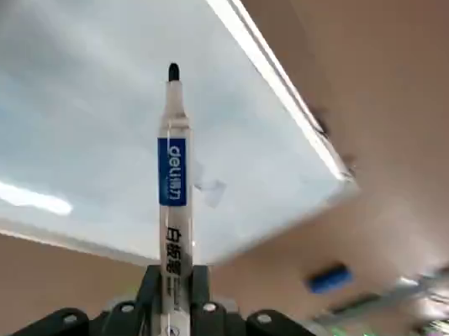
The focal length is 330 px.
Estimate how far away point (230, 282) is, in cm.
59.6
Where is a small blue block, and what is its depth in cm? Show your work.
Position in the image: (327, 279)
Edge pixels: (307, 287), (350, 270)
Size in the image = √((350 − 307)² + (287 − 270)²) = 46 px
Actual size ≈ 10.2 cm
Distance = focal length × actual size ÷ size in the image = 330 × 10.2 ÷ 46 = 73.2 cm
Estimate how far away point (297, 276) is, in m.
0.66
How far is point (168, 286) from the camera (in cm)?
13.8
